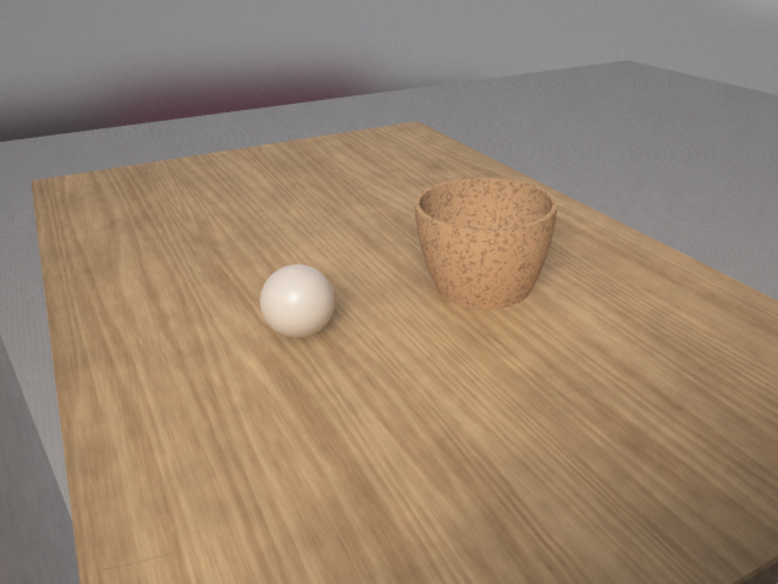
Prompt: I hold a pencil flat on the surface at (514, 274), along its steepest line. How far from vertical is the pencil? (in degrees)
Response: 13 degrees.

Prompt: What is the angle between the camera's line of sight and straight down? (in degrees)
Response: 61 degrees.

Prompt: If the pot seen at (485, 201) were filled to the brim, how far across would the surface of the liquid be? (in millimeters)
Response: 132 mm.

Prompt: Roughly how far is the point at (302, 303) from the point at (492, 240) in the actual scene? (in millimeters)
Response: 179 mm.

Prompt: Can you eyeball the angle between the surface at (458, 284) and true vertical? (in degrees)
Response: 16 degrees.

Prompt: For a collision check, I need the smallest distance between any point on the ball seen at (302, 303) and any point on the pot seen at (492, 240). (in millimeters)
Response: 99 mm.

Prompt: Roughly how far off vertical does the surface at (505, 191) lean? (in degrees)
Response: 3 degrees.

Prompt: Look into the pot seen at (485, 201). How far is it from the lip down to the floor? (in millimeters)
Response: 90 mm.

